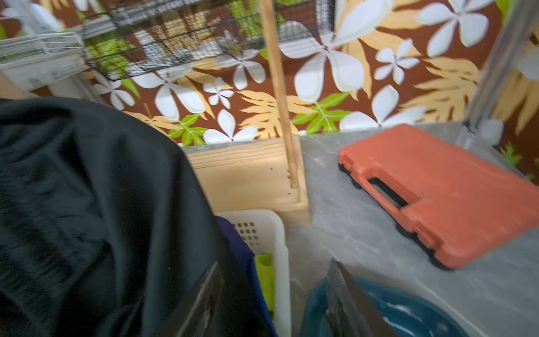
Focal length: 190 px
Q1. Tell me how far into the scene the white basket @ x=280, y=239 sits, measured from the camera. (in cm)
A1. 25.7 centimetres

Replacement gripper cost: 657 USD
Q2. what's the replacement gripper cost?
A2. 657 USD

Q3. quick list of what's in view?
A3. A dark cloth, an orange-red case, a teal container, a white basket, a wooden piece with a pole, and a wire rack against a floral backdrop.

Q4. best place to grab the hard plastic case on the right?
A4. by its built-in handle

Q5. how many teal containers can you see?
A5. just one

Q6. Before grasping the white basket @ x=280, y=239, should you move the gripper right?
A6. yes

